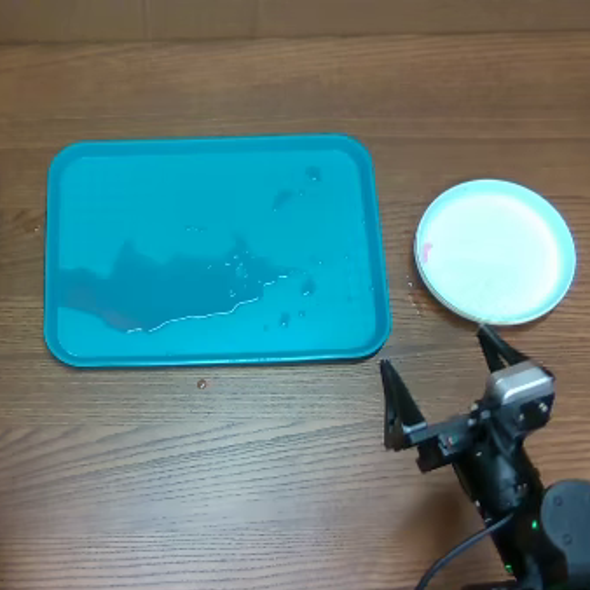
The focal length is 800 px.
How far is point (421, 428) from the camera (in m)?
0.66
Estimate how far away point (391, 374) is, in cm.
70.2
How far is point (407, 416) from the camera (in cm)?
66.9
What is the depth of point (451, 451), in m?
0.65
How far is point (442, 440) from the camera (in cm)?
65.5
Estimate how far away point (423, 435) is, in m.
0.66
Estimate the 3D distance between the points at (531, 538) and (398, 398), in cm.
15.1
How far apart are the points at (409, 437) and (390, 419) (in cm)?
5.7
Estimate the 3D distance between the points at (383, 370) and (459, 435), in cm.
9.2
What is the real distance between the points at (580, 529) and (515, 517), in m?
0.06
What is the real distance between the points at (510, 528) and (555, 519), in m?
0.08
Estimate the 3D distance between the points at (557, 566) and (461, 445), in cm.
11.8
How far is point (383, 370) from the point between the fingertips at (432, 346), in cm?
5.1
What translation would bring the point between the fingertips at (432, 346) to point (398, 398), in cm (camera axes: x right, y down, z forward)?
-4.2, 4.3, -4.2
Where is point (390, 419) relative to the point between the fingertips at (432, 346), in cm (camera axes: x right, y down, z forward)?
-4.1, 6.5, -0.9
